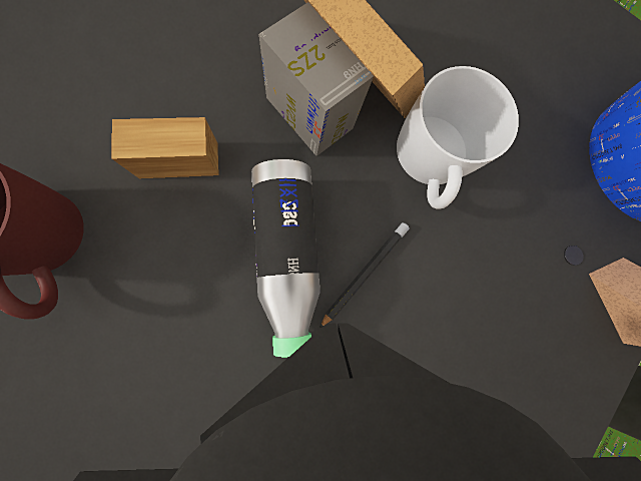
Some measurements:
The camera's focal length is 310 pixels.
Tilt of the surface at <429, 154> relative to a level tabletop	89°
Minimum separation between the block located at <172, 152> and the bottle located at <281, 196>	3.3 centimeters
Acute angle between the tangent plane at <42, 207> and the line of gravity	3°
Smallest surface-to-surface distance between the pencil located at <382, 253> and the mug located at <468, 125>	2.6 centimeters
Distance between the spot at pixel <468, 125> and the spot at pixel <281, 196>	19.7 centimeters
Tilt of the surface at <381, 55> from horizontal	33°
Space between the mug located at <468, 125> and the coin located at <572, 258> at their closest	12.5 centimeters
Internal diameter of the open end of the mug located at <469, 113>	7.7 centimeters
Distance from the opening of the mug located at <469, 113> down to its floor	6.3 centimeters
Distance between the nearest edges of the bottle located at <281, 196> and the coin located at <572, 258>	24.4 centimeters
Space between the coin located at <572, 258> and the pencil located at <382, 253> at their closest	15.8 centimeters
